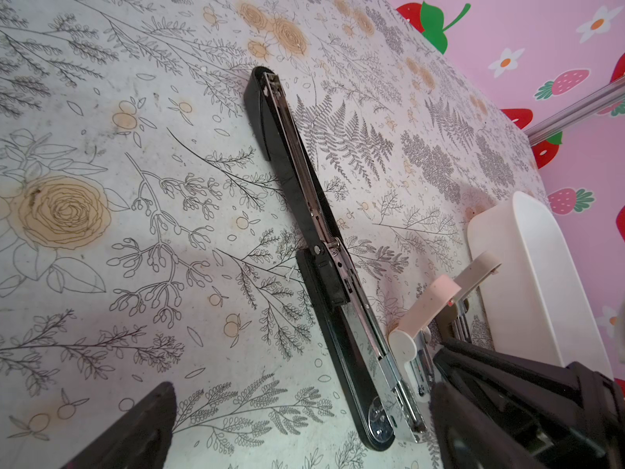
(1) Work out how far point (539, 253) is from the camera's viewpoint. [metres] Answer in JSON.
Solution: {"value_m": 0.411}
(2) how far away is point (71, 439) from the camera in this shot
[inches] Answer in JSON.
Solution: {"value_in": 4.4}
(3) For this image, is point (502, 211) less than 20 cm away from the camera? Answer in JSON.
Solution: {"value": false}
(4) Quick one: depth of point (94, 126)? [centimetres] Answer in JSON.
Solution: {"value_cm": 15.7}
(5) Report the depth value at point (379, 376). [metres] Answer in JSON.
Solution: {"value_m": 0.181}
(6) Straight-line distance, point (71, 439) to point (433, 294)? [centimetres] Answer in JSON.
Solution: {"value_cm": 21.8}
